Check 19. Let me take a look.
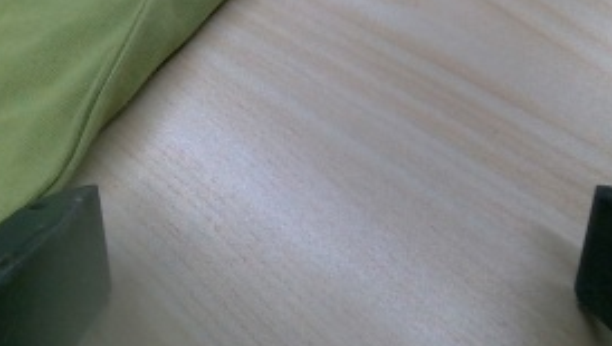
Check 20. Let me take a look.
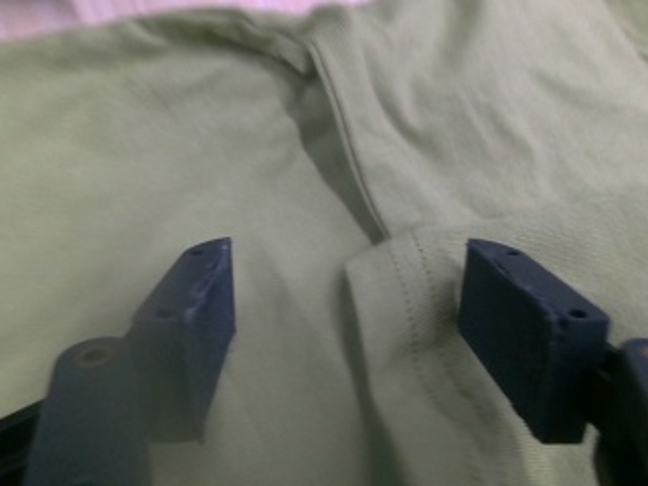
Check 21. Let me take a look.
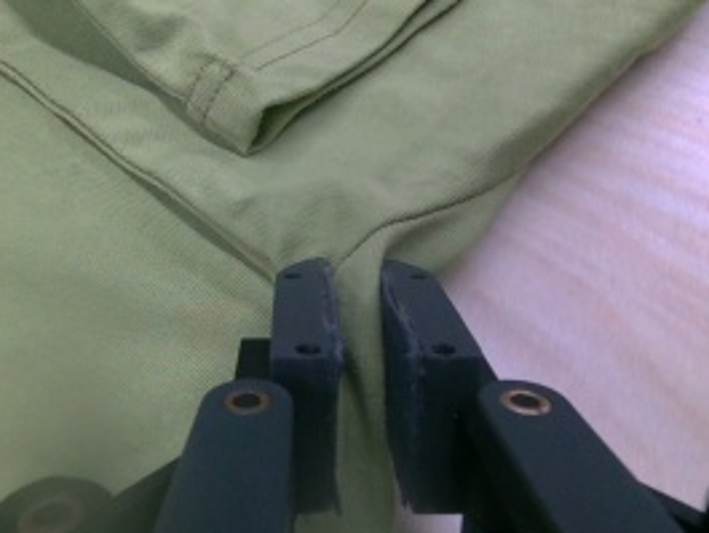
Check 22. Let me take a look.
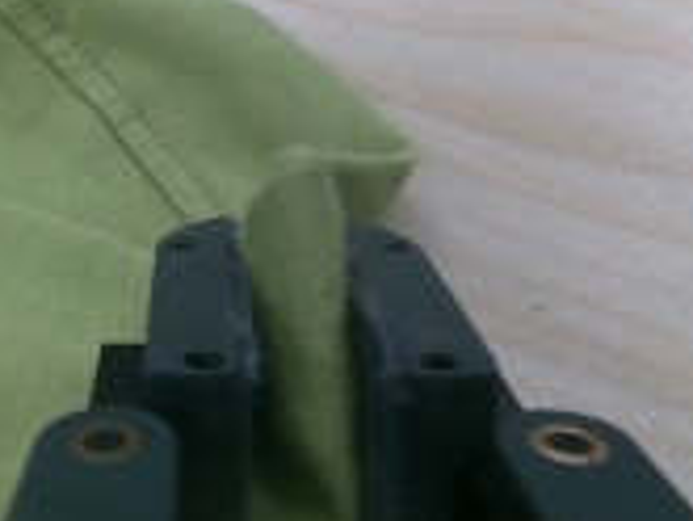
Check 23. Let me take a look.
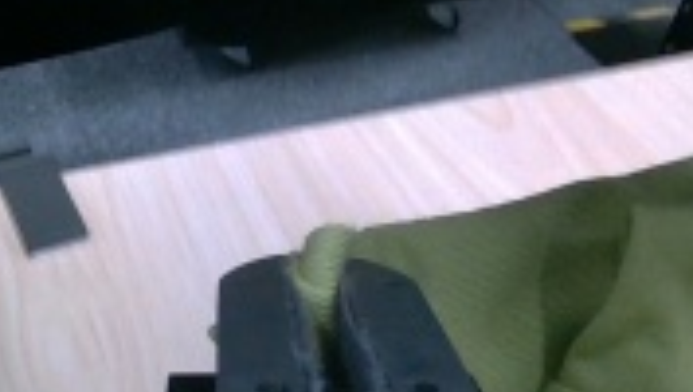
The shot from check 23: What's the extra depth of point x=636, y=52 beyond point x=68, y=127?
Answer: 0.29 metres
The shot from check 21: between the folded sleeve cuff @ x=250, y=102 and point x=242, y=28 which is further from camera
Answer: point x=242, y=28
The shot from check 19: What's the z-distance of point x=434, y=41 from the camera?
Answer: 0.13 metres
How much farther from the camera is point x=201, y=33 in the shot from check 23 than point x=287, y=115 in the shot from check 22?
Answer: 1.24 metres
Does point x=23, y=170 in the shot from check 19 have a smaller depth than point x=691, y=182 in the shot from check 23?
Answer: yes
